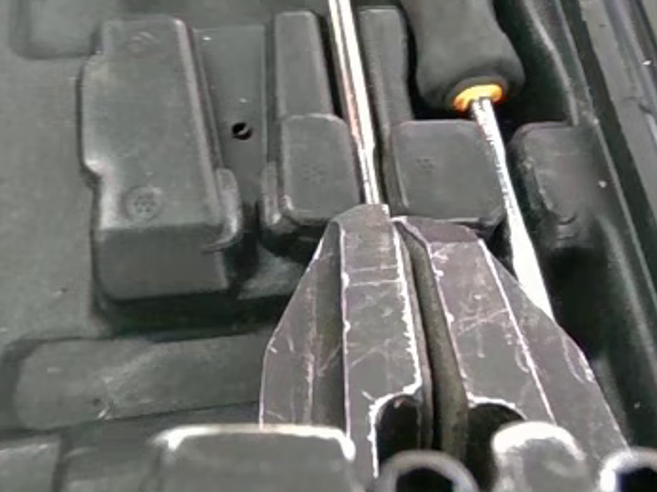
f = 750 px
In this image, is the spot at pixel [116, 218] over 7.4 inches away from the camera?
No
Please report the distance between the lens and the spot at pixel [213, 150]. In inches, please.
4.7
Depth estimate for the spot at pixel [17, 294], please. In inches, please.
4.9
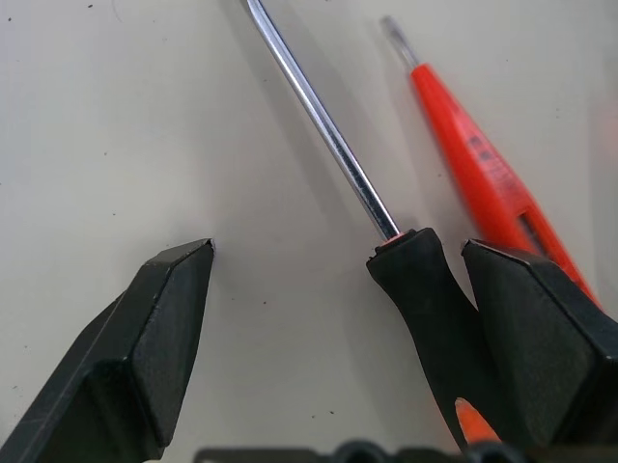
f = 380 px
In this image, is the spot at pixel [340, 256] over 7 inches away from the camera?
No
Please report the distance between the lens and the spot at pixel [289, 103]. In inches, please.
4.4
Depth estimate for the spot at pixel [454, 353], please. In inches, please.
3.4
